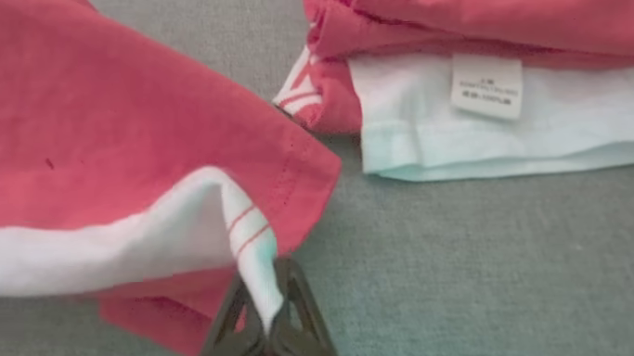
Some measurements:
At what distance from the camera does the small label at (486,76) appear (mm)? Close to 173 mm.
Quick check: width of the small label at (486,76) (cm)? 2.6 cm
